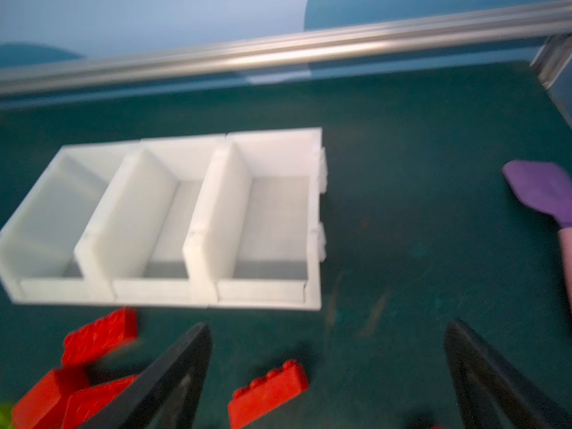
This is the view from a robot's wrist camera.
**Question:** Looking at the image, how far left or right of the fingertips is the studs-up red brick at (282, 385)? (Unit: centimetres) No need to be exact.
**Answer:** 3 cm to the left

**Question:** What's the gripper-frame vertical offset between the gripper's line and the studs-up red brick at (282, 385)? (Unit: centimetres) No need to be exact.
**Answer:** 16 cm down

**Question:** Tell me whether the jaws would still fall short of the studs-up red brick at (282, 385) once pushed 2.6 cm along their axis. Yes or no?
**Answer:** yes

